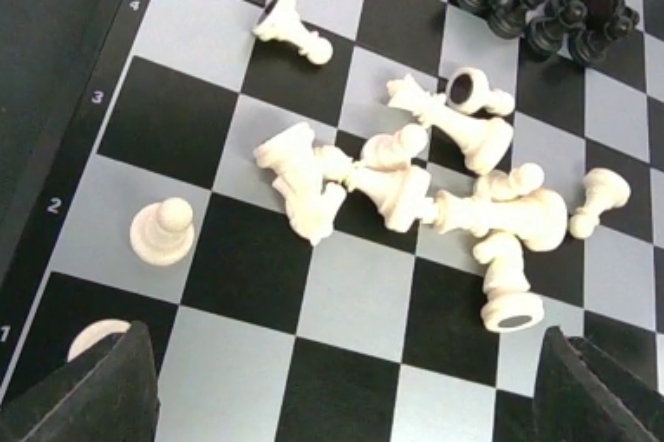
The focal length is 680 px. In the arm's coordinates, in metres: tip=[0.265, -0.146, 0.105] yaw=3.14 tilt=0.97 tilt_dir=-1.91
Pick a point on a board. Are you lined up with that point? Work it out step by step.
Board: at (344, 403)
Going straight down, the gripper lands at: (203, 409)
Offset right in the image ≈ 0.037 m
Offset up in the image ≈ 0.003 m
Image right, in the arm's axes = (cos(yaw), sin(yaw)) = (cos(3.14), sin(3.14)) = (-1.000, 0.002)
Image up, in the arm's axes = (-sin(yaw), cos(yaw)) = (-0.002, -1.000)
Move = offset right × image right + offset up × image up = 0.037 × (-1.000, 0.002) + 0.003 × (-0.002, -1.000) = (-0.037, -0.003) m
Target = tip + move = (0.265, -0.146) + (-0.037, -0.003) = (0.228, -0.149) m
Distance to move = √((-0.037)² + (-0.003)²) = 0.037 m
Lined up (within 0.02 m)? 0.037 ≥ 0.02, so no
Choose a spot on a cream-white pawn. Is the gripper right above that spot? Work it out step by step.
Cream-white pawn: at (281, 25)
Going straight down, the gripper lands at: (203, 409)
Offset right in the image ≈ 0.010 m
Offset up in the image ≈ 0.106 m
Image right, in the arm's axes = (cos(yaw), sin(yaw)) = (cos(3.14), sin(3.14)) = (-1.000, 0.002)
Image up, in the arm's axes = (-sin(yaw), cos(yaw)) = (-0.002, -1.000)
Move = offset right × image right + offset up × image up = 0.010 × (-1.000, 0.002) + 0.106 × (-0.002, -1.000) = (-0.010, -0.106) m
Target = tip + move = (0.265, -0.146) + (-0.010, -0.106) = (0.255, -0.252) m
Distance to move = √((-0.010)² + (-0.106)²) = 0.106 m
Lined up (within 0.02 m)? 0.106 ≥ 0.02, so no
